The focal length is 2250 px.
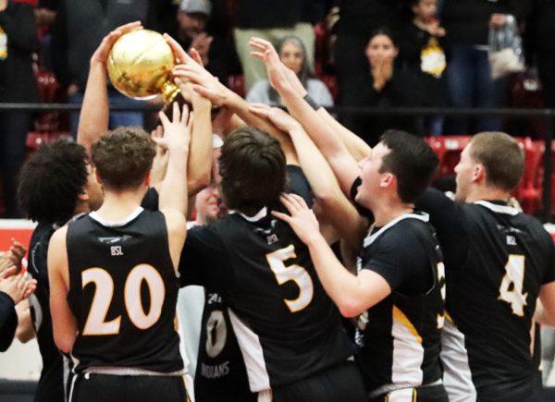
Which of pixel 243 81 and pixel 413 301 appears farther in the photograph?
pixel 243 81

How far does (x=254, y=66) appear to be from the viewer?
1683 cm

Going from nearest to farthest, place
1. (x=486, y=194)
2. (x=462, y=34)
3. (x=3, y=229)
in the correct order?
(x=486, y=194) → (x=3, y=229) → (x=462, y=34)

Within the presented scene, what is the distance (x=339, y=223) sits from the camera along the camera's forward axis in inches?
363

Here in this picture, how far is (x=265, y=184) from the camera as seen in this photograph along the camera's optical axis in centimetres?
844

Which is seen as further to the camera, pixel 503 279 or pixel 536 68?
pixel 536 68

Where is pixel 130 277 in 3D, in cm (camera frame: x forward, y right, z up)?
(823, -54, -28)

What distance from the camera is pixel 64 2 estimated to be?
648 inches

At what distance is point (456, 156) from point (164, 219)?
26.5 ft

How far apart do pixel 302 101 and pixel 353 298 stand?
1.38 m

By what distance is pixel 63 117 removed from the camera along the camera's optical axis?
1669 cm

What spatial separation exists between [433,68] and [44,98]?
10.5 feet

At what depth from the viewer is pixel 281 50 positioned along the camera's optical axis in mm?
16109

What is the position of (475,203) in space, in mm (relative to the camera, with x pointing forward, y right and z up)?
(9711, 856, -12)

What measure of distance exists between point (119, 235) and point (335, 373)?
3.48 ft

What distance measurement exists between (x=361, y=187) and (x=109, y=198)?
114 cm

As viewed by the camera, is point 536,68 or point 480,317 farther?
point 536,68

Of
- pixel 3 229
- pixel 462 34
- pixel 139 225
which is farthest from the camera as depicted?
pixel 462 34

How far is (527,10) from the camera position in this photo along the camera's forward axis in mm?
18062

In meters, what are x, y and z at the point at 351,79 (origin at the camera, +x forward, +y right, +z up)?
(16.52, 0.55, 0.90)

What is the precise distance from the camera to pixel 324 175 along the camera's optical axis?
910 centimetres

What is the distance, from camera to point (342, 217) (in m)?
9.16

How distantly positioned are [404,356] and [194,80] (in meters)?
1.37
